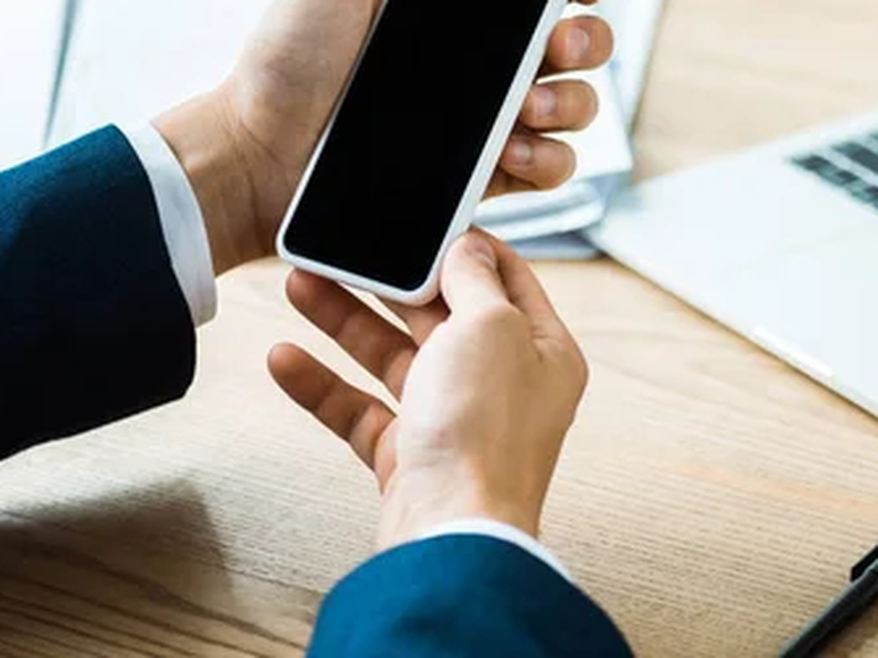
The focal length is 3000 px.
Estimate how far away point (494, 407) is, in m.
1.048
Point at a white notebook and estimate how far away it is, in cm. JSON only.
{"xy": [163, 24], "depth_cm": 141.3}
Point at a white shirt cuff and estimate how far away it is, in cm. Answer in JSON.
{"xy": [179, 221], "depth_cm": 118.2}
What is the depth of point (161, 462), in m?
1.143
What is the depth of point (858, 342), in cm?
119.1
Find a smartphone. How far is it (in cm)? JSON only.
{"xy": [431, 103], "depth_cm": 117.6}
